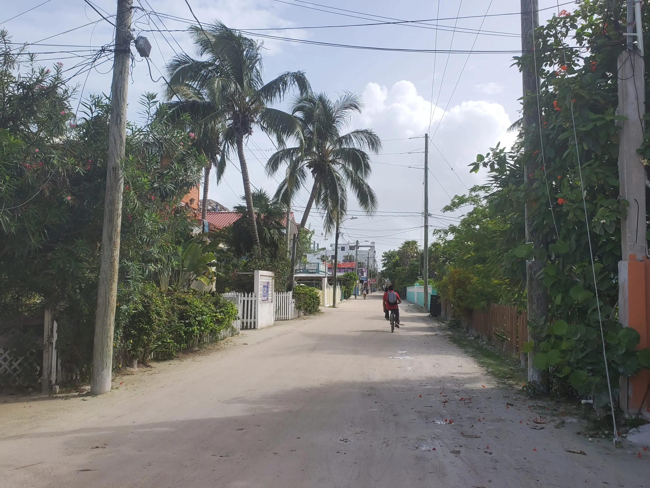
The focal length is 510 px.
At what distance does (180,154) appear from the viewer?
9.34 meters

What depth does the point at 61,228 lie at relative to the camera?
8.10 m

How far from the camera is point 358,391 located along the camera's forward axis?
855 cm

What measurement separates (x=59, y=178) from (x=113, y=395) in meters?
3.50

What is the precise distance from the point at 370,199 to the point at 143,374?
21685mm

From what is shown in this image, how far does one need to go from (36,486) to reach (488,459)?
4.32m

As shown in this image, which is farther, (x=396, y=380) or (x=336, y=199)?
(x=336, y=199)

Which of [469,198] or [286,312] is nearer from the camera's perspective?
[469,198]

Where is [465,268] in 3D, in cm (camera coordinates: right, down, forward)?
(533, 93, 1930)

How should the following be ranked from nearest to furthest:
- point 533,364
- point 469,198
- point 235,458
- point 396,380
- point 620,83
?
point 235,458 → point 620,83 → point 533,364 → point 396,380 → point 469,198

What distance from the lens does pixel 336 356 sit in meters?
12.5

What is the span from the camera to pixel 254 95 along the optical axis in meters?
21.7

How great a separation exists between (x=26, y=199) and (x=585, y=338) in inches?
311

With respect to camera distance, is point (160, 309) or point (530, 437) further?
point (160, 309)

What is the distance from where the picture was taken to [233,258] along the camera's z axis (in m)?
25.6

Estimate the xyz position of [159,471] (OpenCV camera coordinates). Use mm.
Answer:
(-1577, 2167, 4859)

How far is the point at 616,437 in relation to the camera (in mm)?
5762

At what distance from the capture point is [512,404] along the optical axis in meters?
7.61

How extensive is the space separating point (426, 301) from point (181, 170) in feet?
94.7

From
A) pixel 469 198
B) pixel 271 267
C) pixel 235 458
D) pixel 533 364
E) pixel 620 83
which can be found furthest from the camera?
pixel 271 267

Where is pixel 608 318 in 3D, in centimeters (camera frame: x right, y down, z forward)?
(362, 95, 650)

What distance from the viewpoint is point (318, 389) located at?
866 cm

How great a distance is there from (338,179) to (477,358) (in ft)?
57.4
